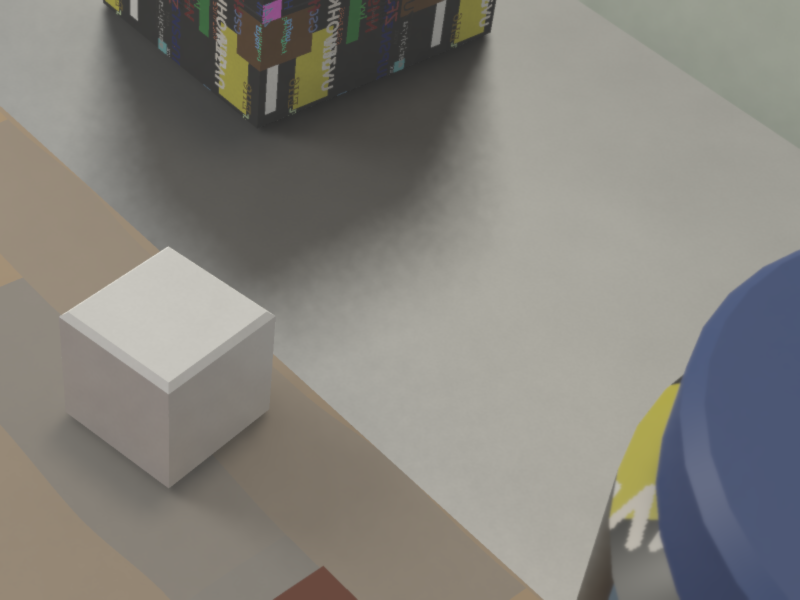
<question>distance from camera to the block at pixel (167, 364) (cm)?</question>
<answer>I'd say 28.9 centimetres.</answer>
<question>Can you measure the block at pixel (167, 364) to pixel (774, 557) (cm)?</question>
<answer>Just about 17.7 centimetres.</answer>
<question>What's the spatial distance between pixel (127, 263) and pixel (94, 230) (cm)?</question>
<answer>I'd say 1.5 centimetres.</answer>
<question>Which is the closer of the two, pixel (94, 230) or pixel (774, 557)?</question>
<answer>Pixel (774, 557) is closer.</answer>
<question>What distance is pixel (463, 37) from the camera at (cm)?</question>
<answer>Depth: 44.7 centimetres.</answer>
<question>So how much further back is pixel (705, 306) than pixel (313, 562), then (cm)?</question>
<answer>Something like 7.6 centimetres.</answer>
<question>How far is pixel (710, 293) from me, looking through this camera (cm)?</question>
<answer>Roughly 37.6 centimetres.</answer>
